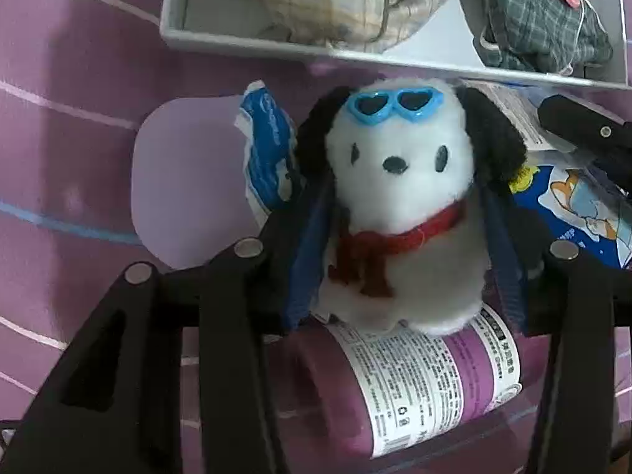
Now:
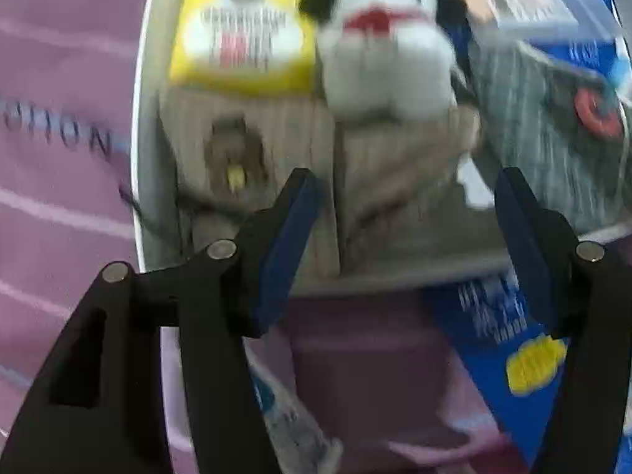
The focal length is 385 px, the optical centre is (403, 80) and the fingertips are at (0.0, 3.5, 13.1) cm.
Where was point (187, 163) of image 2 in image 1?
out of view
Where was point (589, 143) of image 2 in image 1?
[557, 6]
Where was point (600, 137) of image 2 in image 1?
[568, 3]
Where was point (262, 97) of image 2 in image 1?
out of view
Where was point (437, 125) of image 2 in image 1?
out of view
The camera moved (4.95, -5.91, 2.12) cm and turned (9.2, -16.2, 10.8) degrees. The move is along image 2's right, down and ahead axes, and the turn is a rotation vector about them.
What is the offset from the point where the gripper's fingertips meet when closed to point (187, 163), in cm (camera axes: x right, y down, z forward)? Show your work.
In image 1: out of view, so can't triangulate
Estimated depth ≈ 12.3 cm
Right of the camera ≈ -7.9 cm
Down from the camera ≈ 3.0 cm
Offset = (right, down, depth) − fingertips = (-7.9, 3.0, 12.3) − (0.0, 3.5, 13.1) = (-7.9, -0.5, -0.8) cm
Between the fingers? no
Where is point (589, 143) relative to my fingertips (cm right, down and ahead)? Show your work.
In image 1: (557, 6)
Lens distortion: too large to triangulate
Estimated depth ≈ 14.4 cm
Right of the camera ≈ 7.7 cm
Down from the camera ≈ 2.6 cm
Offset = (right, down, depth) − fingertips = (7.7, 2.6, 14.4) − (0.0, 3.5, 13.1) = (7.7, -0.9, 1.3) cm
Between the fingers? no
